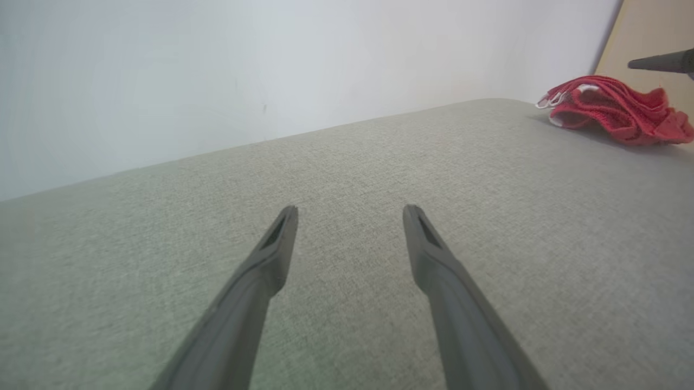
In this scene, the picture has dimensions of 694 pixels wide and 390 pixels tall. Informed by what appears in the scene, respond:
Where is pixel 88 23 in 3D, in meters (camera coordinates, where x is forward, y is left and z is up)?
(0.288, 0.306, 0.217)

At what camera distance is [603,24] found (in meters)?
0.82

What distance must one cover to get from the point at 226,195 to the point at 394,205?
0.392 feet

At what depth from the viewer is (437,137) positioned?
0.29 m

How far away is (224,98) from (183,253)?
1.125 ft

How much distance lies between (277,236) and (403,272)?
7.4cm

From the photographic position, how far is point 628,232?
16.7 cm

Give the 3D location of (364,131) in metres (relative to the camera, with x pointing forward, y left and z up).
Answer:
(0.306, -0.020, 0.087)

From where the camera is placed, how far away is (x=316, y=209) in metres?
0.17

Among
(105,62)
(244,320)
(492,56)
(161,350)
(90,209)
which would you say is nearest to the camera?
(244,320)

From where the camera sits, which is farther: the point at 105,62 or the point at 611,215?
the point at 105,62

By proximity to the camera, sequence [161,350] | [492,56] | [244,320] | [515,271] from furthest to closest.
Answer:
[492,56] → [515,271] → [161,350] → [244,320]

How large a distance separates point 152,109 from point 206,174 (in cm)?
24.1

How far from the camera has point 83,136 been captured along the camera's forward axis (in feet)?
1.10

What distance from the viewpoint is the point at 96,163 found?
0.35 meters

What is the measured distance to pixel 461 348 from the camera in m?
0.06

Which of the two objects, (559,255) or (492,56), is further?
(492,56)

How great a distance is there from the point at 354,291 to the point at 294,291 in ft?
0.09

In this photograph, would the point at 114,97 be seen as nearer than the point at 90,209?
No

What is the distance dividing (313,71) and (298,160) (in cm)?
28.9

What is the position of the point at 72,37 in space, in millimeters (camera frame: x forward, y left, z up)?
(286, 324, 199)

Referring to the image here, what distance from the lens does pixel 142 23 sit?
315 millimetres

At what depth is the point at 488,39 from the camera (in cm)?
63.1
